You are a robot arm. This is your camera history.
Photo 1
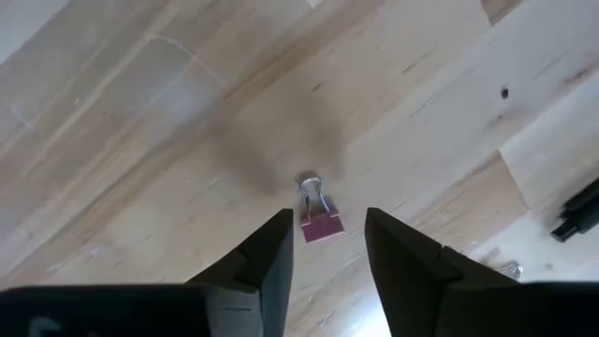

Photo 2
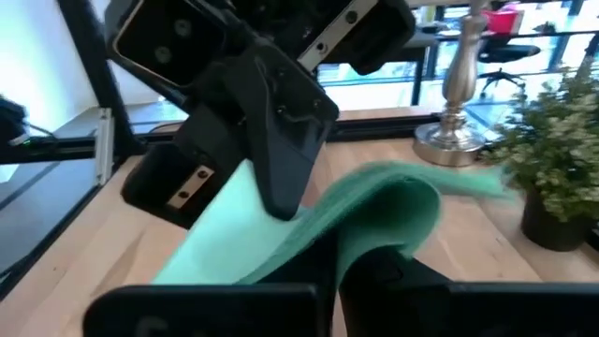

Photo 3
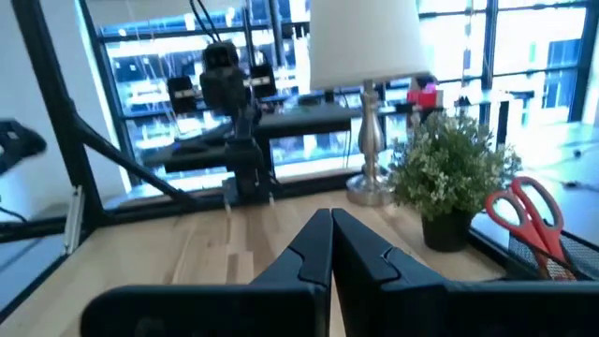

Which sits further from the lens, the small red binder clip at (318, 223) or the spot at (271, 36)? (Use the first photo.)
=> The small red binder clip at (318, 223).
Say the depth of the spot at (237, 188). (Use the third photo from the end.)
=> Around 109 millimetres.
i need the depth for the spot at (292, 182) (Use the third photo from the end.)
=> Around 113 millimetres.
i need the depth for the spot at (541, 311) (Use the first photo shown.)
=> Around 37 millimetres.
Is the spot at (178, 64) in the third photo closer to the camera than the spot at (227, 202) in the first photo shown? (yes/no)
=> No.
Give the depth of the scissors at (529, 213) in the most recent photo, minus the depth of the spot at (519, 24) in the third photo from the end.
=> 232 millimetres.
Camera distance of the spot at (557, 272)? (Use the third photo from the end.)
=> Around 155 millimetres.
